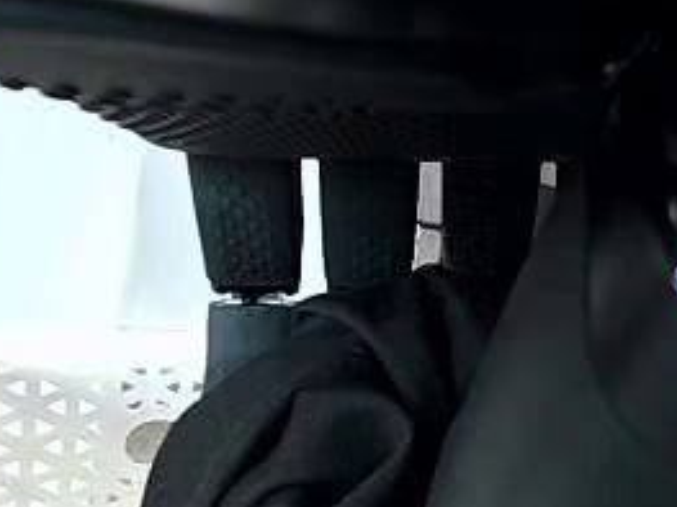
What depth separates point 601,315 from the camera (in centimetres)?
5.6

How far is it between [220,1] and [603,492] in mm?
47

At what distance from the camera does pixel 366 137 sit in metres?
0.08

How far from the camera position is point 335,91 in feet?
0.23

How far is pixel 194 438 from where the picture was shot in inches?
3.63

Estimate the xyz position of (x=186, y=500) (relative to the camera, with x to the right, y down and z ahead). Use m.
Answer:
(-0.017, 0.028, 0.089)

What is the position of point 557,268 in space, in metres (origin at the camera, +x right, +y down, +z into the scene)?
(0.018, 0.001, 0.062)

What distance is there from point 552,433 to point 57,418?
28.8 centimetres

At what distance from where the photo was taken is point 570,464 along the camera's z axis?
0.192ft

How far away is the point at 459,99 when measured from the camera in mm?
67

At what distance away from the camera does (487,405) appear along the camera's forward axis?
0.07 metres

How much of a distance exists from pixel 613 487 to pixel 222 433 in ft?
0.16

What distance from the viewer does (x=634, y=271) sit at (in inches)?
2.11

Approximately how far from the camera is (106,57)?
0.07 metres

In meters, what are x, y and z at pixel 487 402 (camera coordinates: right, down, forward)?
(0.013, 0.013, 0.067)

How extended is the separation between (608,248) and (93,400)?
290 mm
